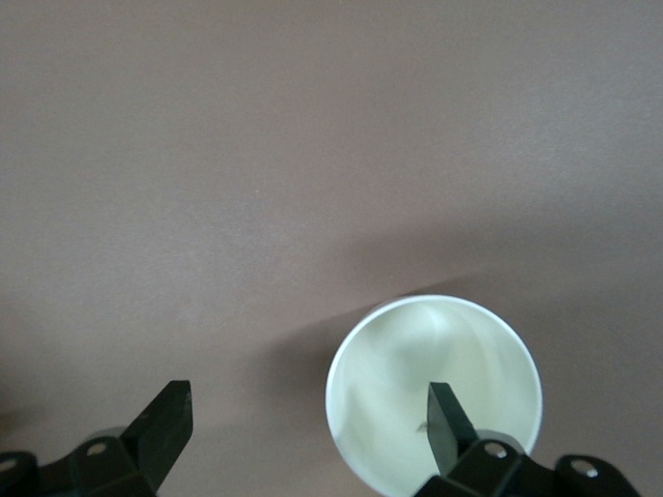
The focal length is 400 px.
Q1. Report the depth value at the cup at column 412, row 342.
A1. 22.1 centimetres.

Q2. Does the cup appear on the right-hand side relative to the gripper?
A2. Yep.

